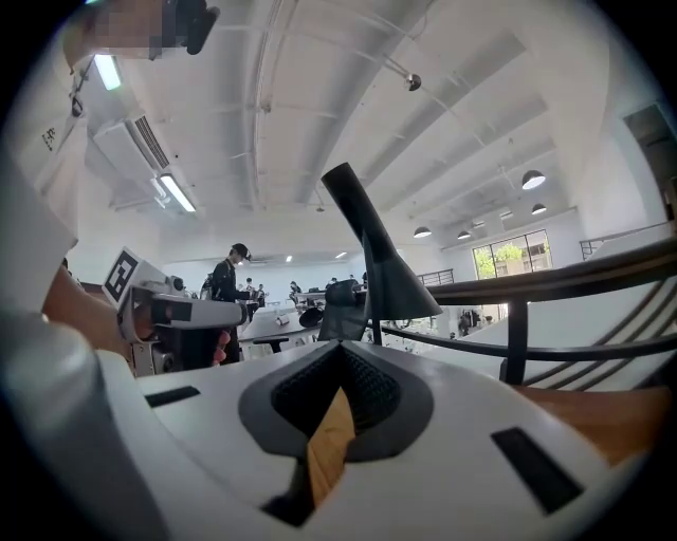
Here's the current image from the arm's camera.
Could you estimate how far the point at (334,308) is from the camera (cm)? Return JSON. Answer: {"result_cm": 113.9}
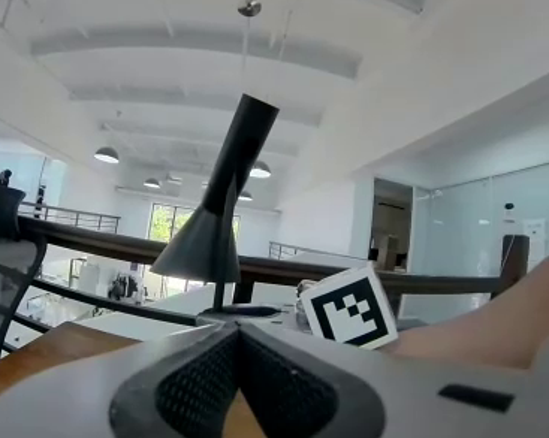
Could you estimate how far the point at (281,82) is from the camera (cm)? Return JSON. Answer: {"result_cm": 359.0}
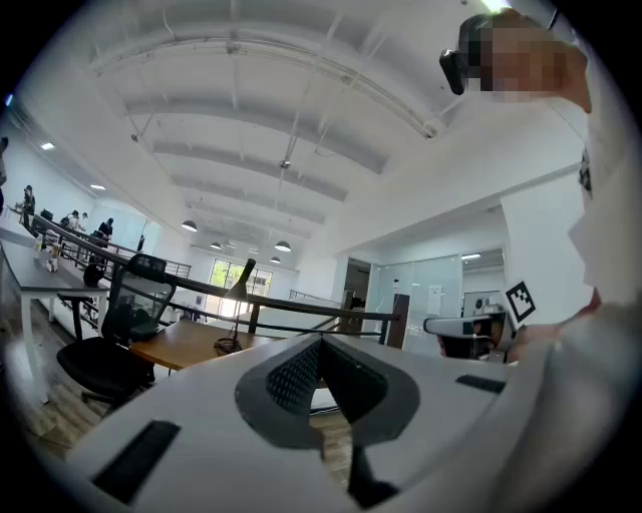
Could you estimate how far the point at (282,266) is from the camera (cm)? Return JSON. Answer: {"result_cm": 705.0}
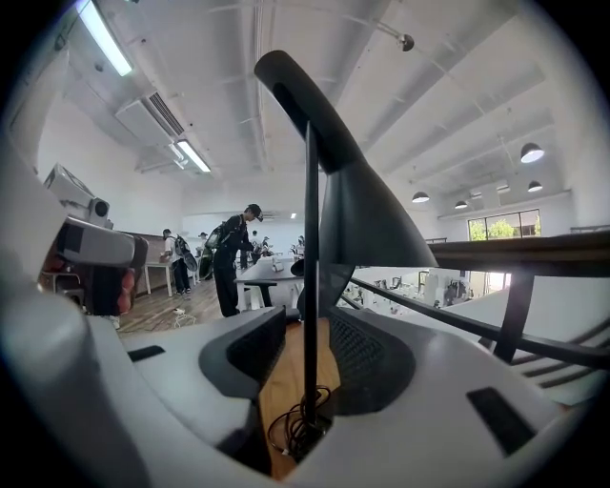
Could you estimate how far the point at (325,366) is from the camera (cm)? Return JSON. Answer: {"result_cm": 30.2}
